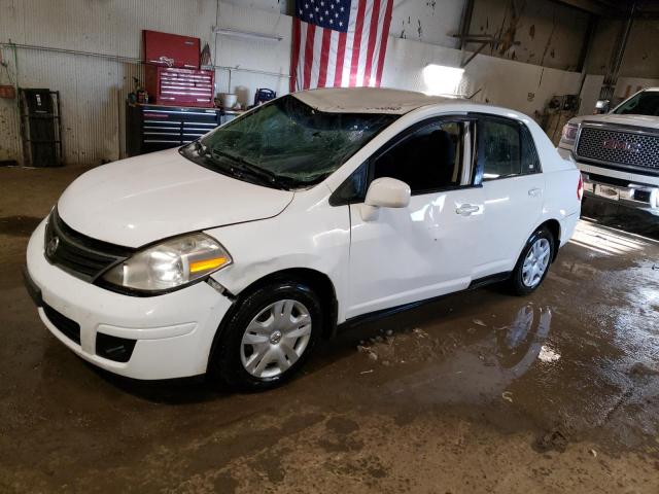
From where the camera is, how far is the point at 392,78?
33.3 feet

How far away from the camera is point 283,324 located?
2479mm

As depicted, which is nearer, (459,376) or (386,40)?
(459,376)

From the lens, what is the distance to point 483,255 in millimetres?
3408

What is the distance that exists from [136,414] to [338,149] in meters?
1.68

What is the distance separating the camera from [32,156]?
21.9ft

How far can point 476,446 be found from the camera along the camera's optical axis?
239 centimetres

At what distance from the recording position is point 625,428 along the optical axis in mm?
2680

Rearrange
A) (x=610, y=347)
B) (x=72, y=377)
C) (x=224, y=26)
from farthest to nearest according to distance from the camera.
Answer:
(x=224, y=26)
(x=610, y=347)
(x=72, y=377)

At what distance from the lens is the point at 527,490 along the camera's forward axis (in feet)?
7.10

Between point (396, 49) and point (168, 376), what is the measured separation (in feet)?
30.5

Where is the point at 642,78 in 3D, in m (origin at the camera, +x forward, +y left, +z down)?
(13.70, -8.65, -4.66)

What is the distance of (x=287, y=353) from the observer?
256 cm

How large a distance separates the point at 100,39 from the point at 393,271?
19.7ft

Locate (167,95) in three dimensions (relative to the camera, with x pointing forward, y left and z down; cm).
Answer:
(671, 220, -206)

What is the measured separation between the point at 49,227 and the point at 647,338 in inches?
163

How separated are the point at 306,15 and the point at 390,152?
6.42m

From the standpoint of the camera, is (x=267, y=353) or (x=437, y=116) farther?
(x=437, y=116)

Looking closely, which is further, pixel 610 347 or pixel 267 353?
pixel 610 347

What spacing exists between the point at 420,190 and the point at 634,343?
219cm

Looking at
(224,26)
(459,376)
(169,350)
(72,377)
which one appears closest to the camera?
(169,350)

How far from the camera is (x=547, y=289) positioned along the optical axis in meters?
4.48

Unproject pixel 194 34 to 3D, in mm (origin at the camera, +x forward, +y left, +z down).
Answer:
(7355, 2013, -3161)
